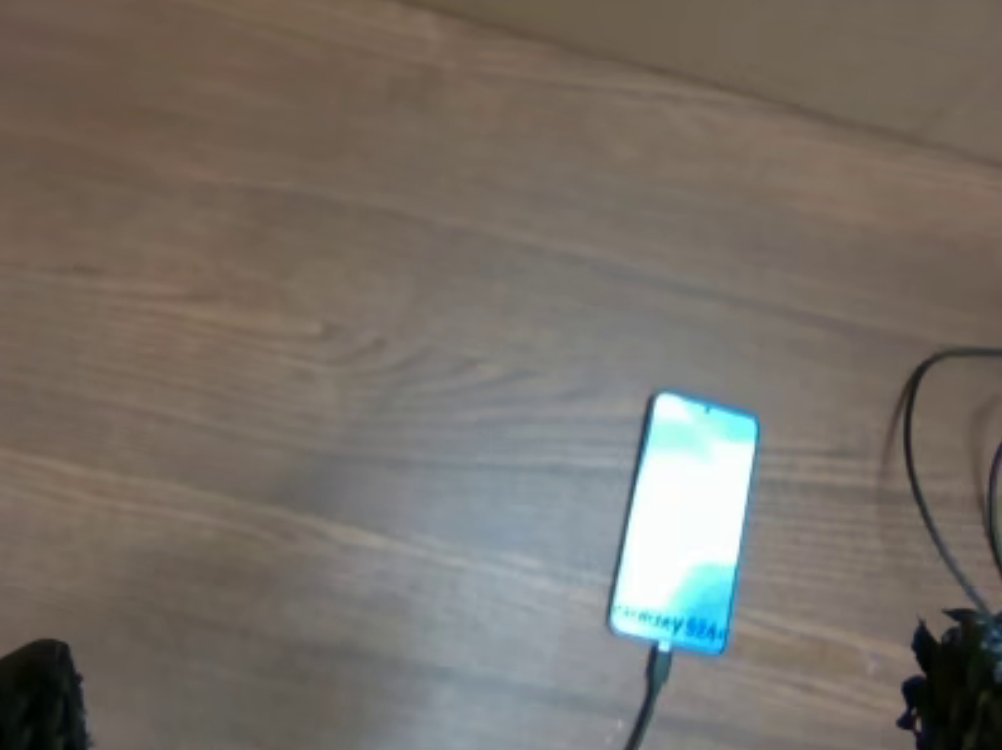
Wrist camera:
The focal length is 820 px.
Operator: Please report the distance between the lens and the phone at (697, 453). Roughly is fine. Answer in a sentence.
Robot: Along the camera's viewing axis, the phone at (697, 453) is 0.54 m out.
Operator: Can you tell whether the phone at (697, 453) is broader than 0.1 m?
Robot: no
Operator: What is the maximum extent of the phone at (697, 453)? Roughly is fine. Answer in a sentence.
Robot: In real life, the phone at (697, 453) is about 0.16 m long.
